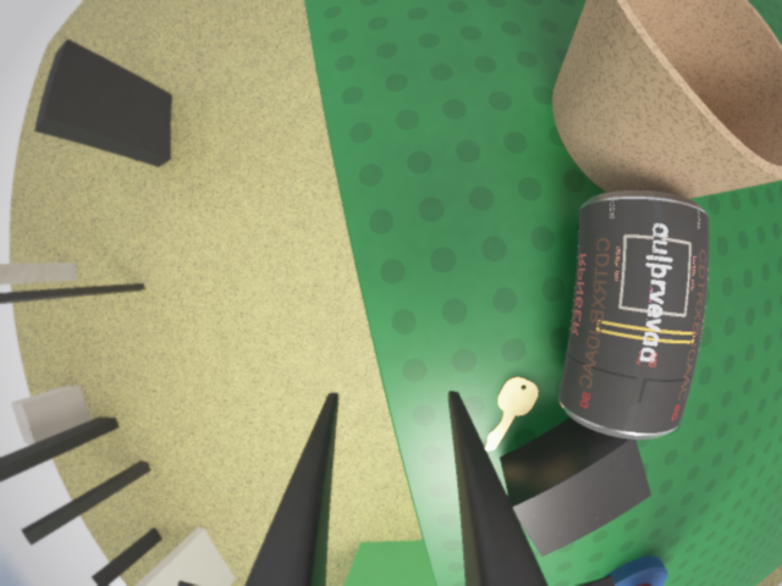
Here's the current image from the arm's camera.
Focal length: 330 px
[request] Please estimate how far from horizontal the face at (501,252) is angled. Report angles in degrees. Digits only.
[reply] 0
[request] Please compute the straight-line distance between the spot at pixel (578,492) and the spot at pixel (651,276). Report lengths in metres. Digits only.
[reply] 0.115
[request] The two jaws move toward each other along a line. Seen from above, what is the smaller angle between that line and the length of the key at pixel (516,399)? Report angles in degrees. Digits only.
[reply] 66
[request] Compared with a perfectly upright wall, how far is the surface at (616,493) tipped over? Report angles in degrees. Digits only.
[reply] 90
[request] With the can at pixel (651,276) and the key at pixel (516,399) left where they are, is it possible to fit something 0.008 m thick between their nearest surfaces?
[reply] Yes
